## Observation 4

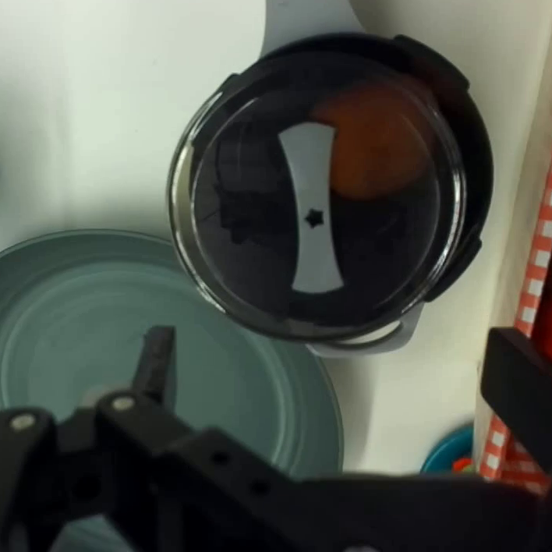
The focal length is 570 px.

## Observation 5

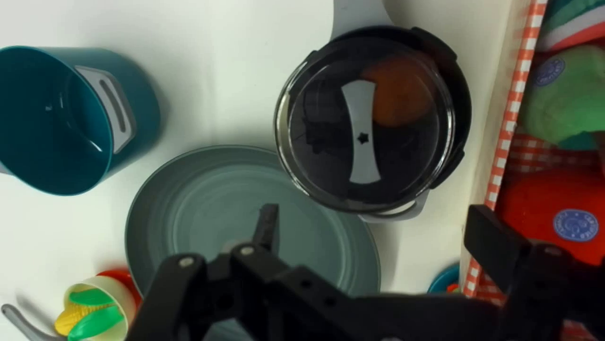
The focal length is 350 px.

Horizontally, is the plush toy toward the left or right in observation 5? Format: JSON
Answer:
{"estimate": "right"}
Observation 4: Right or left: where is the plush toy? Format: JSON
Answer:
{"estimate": "right"}
